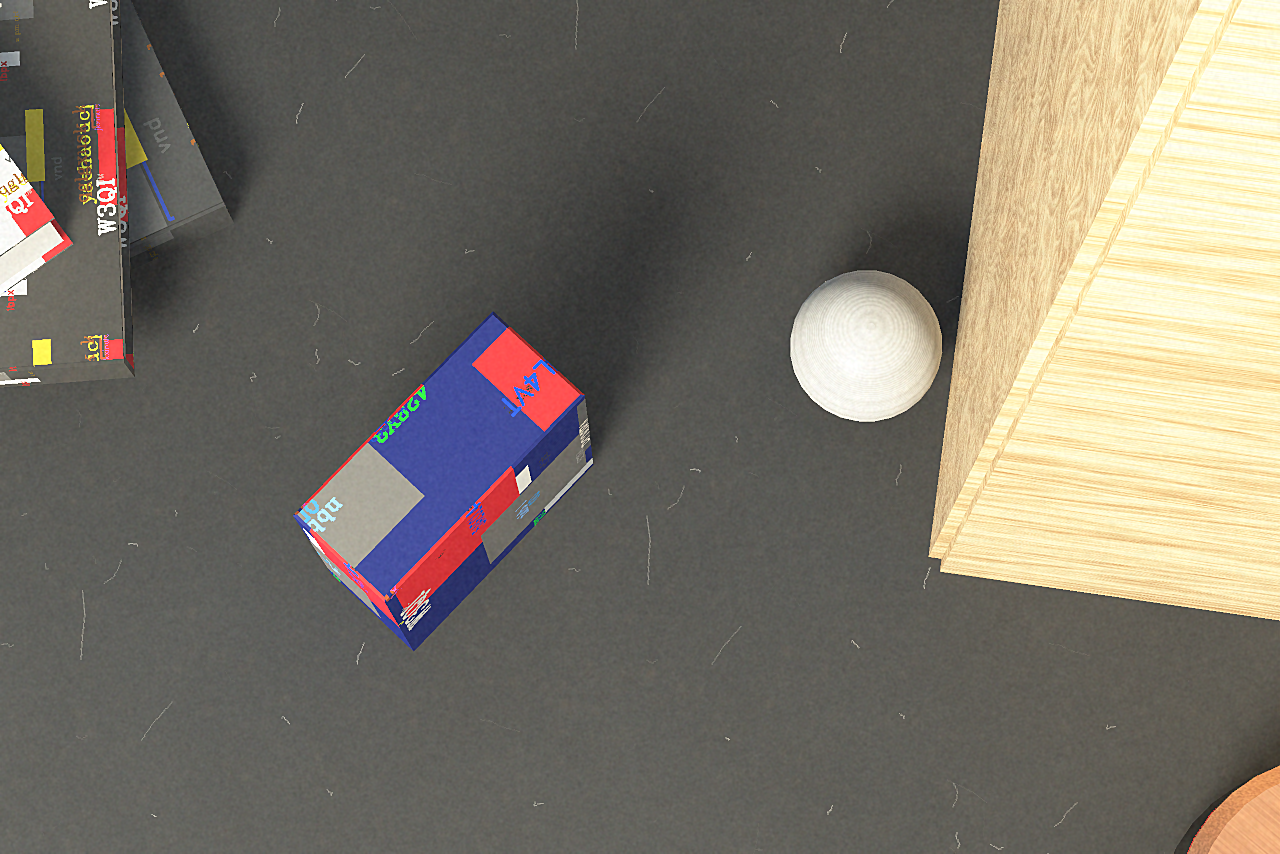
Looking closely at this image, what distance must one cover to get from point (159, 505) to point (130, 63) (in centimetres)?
12.0

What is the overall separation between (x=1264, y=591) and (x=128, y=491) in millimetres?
298

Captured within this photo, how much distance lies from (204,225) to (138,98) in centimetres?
3.8

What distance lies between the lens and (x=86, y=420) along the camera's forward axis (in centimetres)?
78.8

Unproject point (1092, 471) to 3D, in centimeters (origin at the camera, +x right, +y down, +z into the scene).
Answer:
(9.8, 1.0, 63.5)

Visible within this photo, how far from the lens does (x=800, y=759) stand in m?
0.767

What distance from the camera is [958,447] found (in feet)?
2.367

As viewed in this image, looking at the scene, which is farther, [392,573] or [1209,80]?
[392,573]

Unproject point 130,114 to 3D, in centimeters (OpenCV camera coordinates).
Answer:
(-13.7, -8.4, 78.8)

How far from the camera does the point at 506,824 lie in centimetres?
76.4

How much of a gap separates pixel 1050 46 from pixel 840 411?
6.74 inches

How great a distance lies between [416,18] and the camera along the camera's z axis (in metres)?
0.812

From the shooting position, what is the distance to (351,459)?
0.700m

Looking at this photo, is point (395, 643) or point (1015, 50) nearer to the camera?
point (1015, 50)

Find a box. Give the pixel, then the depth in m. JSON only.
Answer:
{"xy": [451, 481], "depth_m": 0.699}

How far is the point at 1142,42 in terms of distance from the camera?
44.1 centimetres

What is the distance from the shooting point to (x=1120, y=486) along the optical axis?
646 mm

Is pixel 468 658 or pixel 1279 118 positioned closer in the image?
pixel 1279 118
